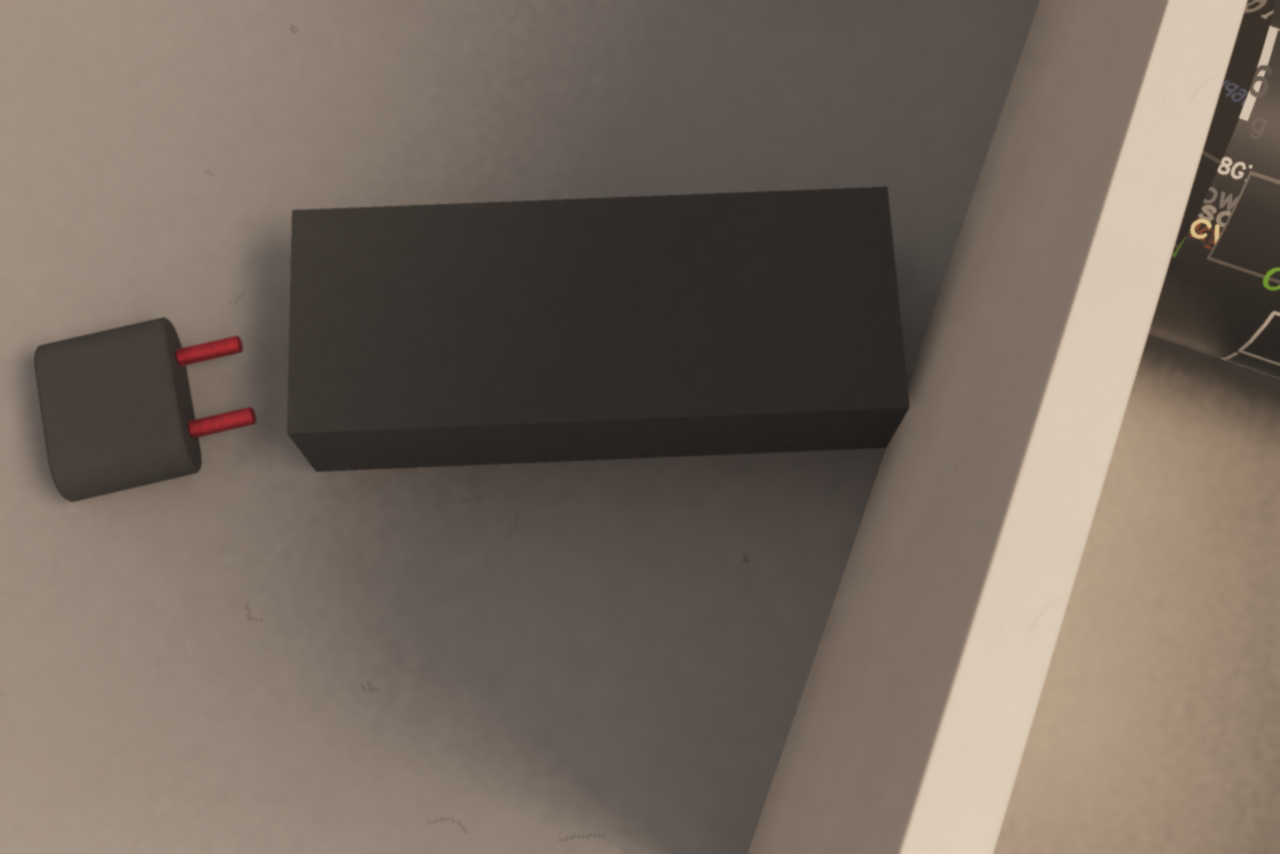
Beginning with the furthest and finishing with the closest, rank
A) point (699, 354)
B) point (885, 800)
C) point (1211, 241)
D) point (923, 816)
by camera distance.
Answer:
1. point (699, 354)
2. point (1211, 241)
3. point (885, 800)
4. point (923, 816)

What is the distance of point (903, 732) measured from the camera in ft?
0.552

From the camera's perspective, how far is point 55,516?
37.5 centimetres

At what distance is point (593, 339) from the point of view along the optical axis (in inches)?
13.93

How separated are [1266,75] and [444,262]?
0.596ft

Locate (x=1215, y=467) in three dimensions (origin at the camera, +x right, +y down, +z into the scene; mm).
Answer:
(141, 10, 377)

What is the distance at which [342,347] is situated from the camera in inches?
13.90

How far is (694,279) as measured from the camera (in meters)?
0.358

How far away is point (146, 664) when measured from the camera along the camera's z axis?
365 millimetres

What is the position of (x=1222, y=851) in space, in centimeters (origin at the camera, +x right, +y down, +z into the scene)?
(13.3, 9.7, 35.1)

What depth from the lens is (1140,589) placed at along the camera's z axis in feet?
1.209

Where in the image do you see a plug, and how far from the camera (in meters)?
[125, 408], 0.365 meters

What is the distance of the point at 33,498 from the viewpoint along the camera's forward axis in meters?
0.377

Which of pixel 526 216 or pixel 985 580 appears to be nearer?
pixel 985 580

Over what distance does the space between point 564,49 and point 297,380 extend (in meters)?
0.124

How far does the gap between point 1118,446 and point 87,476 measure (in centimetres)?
24.9

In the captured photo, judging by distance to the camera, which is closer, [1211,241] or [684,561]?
[1211,241]
